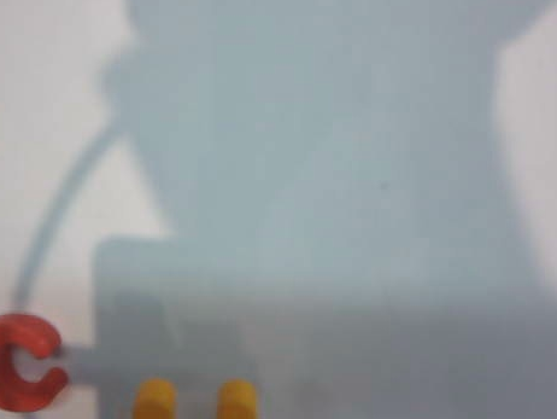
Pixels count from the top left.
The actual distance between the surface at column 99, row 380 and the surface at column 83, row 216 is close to 4 centimeters.
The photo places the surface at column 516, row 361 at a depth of 12 centimeters.
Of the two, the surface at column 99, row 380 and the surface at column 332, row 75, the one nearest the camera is the surface at column 332, row 75.
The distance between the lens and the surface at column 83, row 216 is 12 centimeters.
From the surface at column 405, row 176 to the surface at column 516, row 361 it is 5 centimeters.
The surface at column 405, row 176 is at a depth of 11 centimeters.
